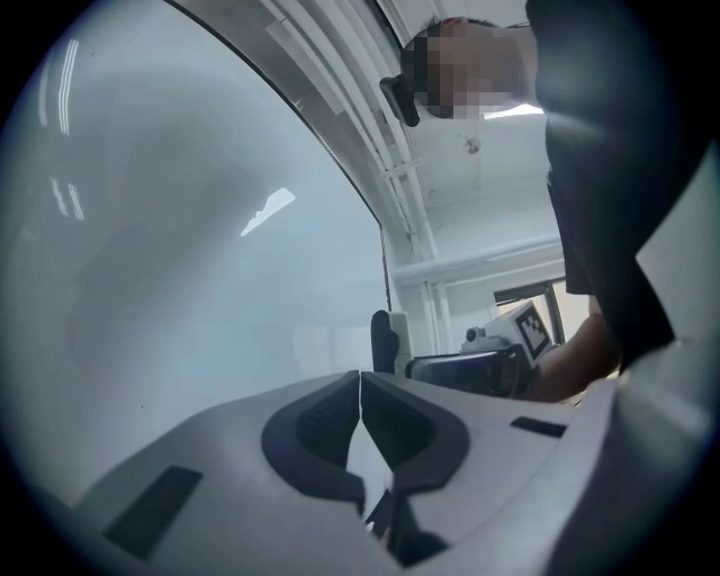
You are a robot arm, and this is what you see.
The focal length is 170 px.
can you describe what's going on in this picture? it's a wide fisheye view from a gripper, with its pale body and dark jaws at the bottom and a big glossy whitish surface on the left. a person in dark clothes with a blurred-out face is on the right, and a device with a black and white square marker is near their arm. behind them is a white room with pipes along the ceiling and a window.
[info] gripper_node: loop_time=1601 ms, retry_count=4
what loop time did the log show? 1601 ms
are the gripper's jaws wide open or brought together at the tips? the jaws are brought together at the tips.
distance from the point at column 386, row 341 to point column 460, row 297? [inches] Straight line: 88.4 inches.
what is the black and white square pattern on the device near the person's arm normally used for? helping cameras track position
